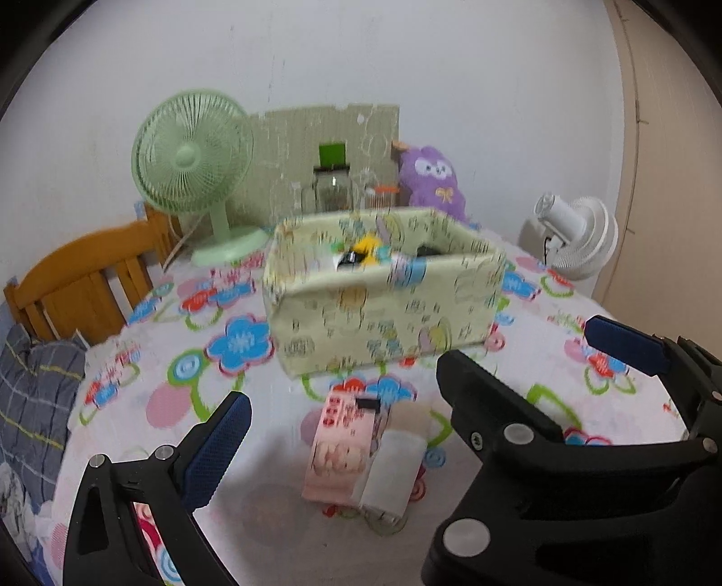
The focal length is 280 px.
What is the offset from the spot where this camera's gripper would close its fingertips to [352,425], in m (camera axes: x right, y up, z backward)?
(-0.008, -0.043, -0.053)

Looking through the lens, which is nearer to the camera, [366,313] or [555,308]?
[366,313]

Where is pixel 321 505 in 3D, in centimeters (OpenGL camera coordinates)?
(-2.7, -12.0, -14.4)

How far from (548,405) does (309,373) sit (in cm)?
21.0

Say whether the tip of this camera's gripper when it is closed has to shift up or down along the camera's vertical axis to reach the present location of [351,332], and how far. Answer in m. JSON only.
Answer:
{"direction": "up", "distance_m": 0.021}

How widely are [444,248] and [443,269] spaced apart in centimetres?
11.7

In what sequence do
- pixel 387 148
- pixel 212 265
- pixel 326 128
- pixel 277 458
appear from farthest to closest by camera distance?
pixel 387 148 > pixel 326 128 > pixel 212 265 > pixel 277 458

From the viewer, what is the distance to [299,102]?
46.9 cm

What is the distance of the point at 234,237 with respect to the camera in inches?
19.93

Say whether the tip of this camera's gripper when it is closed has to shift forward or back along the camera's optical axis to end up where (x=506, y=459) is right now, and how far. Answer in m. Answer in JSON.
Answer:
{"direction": "back", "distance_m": 0.082}

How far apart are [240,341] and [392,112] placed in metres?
0.597

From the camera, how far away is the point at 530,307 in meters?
0.309

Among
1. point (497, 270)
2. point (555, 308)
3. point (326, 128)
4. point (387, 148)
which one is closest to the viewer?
point (497, 270)

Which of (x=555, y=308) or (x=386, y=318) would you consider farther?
(x=555, y=308)

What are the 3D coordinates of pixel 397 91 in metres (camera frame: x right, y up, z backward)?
(0.078, 0.527, -0.495)

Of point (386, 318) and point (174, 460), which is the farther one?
point (386, 318)

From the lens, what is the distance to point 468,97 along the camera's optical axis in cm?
52.2

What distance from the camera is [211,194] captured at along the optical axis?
0.369 m

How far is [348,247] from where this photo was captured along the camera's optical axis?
1.048ft

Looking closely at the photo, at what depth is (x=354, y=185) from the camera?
2.010 ft

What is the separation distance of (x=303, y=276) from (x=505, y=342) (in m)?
0.210

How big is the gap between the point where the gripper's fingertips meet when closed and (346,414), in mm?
75

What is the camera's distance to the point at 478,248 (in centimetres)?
23.6

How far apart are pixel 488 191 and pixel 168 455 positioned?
33.86 inches

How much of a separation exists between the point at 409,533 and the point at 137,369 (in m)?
0.315

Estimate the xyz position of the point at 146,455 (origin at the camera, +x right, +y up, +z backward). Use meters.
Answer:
(-0.182, -0.117, -0.156)

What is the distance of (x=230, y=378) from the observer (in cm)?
23.4
